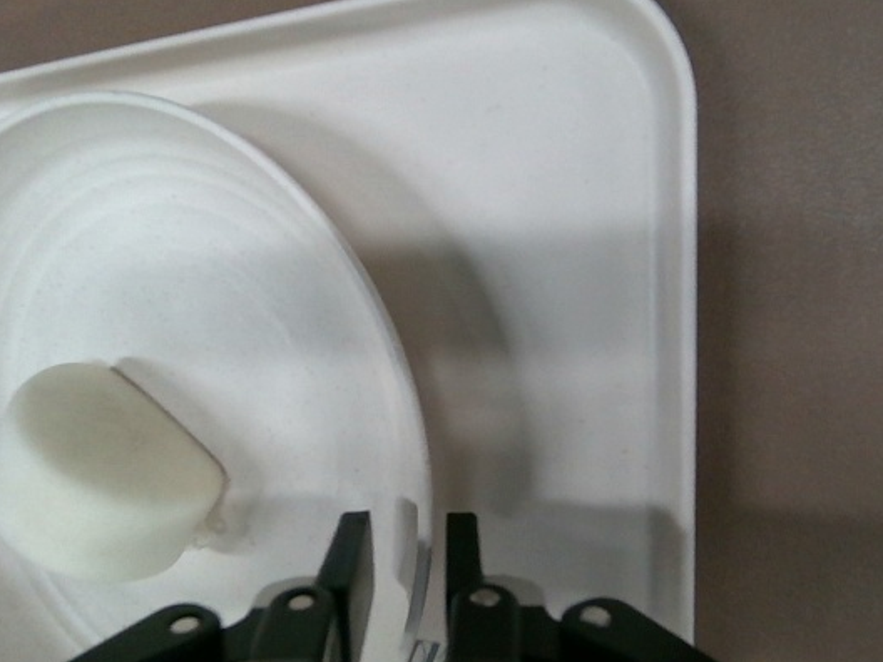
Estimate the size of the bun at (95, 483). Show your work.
Physical size ~ 6.0 cm
Edges: (9, 410), (179, 556)
Size in pixels = sqrt((179 - 9)**2 + (556 - 410)**2) = 224 px
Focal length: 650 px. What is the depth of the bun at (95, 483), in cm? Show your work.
Distance = focal length * physical size / size in pixels = 650 * 6.0 / 224 = 17.4 cm
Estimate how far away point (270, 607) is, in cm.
11.7
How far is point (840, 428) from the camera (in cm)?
13.5
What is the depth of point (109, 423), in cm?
17.8
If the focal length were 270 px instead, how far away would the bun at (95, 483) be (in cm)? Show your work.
Distance = focal length * physical size / size in pixels = 270 * 6.0 / 224 = 7.2 cm
